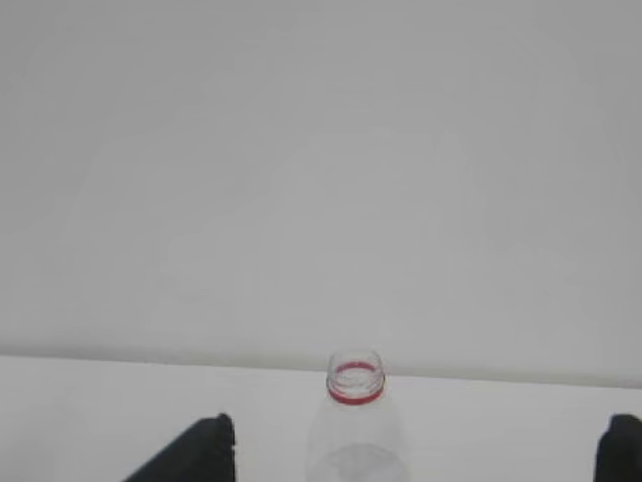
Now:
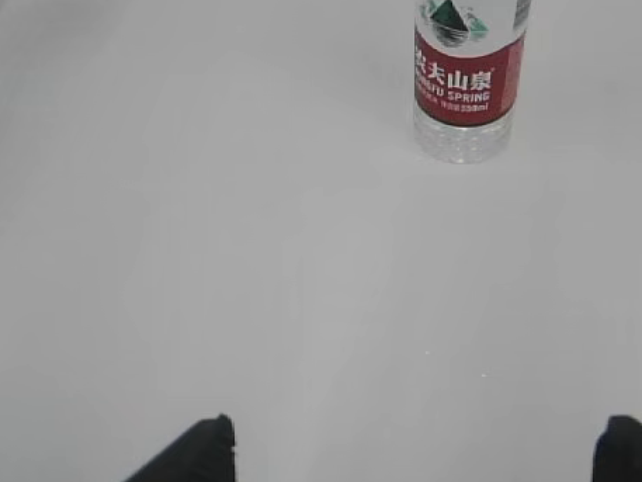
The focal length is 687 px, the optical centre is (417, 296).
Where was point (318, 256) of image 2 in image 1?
out of view
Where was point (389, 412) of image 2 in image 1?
out of view
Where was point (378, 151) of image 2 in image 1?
out of view
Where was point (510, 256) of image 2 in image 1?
out of view
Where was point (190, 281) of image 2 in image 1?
out of view
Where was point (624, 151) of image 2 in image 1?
out of view
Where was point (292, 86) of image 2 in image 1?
out of view
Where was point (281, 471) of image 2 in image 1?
out of view
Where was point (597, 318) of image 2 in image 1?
out of view
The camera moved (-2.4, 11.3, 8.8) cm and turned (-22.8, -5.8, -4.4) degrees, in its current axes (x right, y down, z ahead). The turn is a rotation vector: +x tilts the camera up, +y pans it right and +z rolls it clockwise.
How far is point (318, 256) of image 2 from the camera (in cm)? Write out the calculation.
Match in image 1: out of view, so can't triangulate
Estimated depth ≈ 39.1 cm
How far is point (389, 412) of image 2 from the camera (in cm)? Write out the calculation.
Match in image 1: out of view, so can't triangulate
Estimated depth ≈ 33.9 cm
